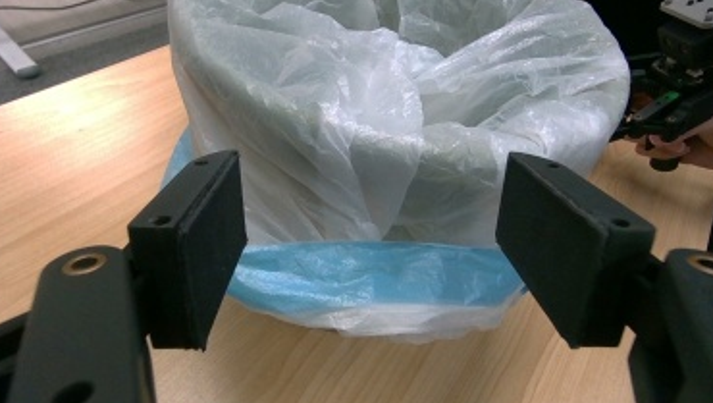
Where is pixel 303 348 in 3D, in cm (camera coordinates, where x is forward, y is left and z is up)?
(28.7, 3.6, -10.0)

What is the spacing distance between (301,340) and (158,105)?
290mm

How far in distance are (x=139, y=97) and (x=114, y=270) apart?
0.424 m

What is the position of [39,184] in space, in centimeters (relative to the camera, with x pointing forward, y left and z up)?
(33.9, 26.3, 1.4)

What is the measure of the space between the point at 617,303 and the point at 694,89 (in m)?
0.358

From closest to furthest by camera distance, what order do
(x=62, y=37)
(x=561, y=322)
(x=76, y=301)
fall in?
(x=76, y=301) → (x=561, y=322) → (x=62, y=37)

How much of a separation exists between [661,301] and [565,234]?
2.0cm

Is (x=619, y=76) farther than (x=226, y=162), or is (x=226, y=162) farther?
(x=619, y=76)

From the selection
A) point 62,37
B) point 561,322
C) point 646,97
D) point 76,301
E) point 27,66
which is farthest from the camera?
point 62,37

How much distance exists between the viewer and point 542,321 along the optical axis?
0.330m

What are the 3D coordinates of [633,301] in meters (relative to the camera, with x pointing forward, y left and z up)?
(0.076, -0.050, -0.018)

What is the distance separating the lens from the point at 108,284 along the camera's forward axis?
2.55 inches

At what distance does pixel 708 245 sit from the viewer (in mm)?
440

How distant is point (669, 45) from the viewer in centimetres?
33.3

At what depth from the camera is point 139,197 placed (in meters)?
0.346

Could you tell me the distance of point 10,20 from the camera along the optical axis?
1515mm

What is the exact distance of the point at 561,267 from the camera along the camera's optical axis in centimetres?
8.6

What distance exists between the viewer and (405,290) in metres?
0.162

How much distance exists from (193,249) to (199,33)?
0.411 feet

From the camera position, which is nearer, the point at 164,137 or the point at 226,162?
the point at 226,162

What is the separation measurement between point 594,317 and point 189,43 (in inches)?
6.53

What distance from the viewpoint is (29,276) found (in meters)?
0.289

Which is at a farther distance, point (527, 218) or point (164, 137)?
point (164, 137)
